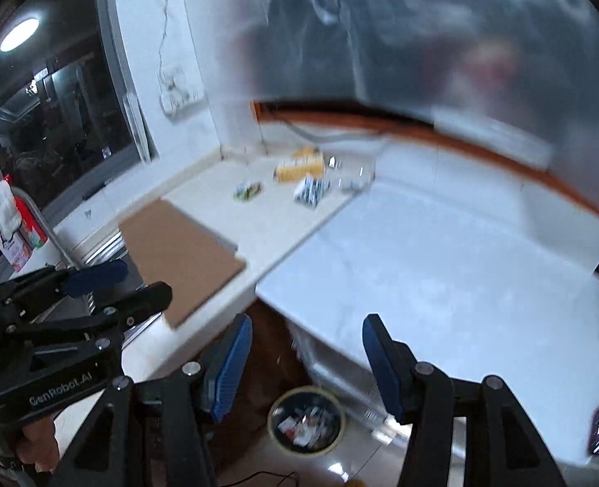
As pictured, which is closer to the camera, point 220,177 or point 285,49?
point 285,49

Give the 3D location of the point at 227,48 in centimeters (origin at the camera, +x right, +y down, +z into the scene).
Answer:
(-18.2, -48.7, 47.1)

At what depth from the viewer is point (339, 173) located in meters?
0.614

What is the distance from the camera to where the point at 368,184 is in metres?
0.556

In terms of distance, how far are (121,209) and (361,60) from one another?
75.3 cm

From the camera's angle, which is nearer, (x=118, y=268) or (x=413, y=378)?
(x=413, y=378)

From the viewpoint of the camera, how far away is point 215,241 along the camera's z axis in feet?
1.576

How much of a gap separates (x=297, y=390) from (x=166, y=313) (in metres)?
0.542

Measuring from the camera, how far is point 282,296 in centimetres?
36.5

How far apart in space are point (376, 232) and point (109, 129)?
882 mm

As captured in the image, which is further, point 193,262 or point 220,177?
point 220,177

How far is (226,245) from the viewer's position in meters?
0.470

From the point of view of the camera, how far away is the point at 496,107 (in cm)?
26.4

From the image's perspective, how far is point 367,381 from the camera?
16.62 inches

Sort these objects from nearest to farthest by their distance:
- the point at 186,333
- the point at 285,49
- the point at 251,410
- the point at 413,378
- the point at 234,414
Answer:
the point at 413,378 → the point at 186,333 → the point at 285,49 → the point at 234,414 → the point at 251,410

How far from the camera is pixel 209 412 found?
61 mm

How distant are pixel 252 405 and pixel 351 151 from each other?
2.404 ft

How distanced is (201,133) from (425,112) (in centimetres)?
70.1

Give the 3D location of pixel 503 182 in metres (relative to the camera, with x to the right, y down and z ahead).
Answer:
(0.381, -0.119, 0.349)

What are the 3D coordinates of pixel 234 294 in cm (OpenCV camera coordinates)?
(-10.1, 7.9, 37.6)

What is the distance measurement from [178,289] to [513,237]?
2.078 ft

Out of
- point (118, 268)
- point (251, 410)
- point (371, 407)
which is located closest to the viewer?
point (118, 268)

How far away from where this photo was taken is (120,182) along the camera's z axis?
0.623m
